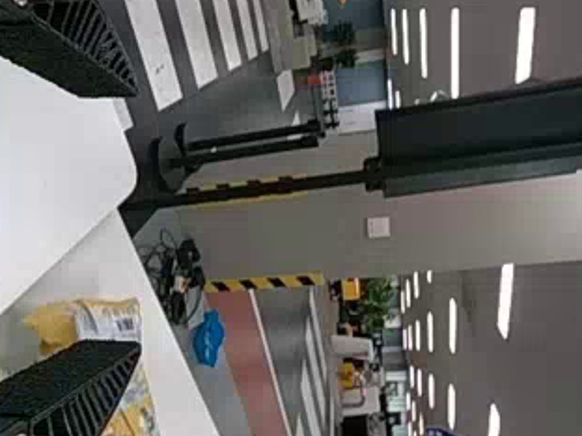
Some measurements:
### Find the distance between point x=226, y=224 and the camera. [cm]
246.8cm or so.

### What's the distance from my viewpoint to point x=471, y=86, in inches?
I'd say 205.5in.

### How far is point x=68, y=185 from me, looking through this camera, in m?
0.464m from the camera.

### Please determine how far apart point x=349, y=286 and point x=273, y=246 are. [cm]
That's roughly 812.8cm.

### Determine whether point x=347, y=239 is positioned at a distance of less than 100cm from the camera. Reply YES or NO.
NO

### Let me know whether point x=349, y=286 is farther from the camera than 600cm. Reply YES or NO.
YES

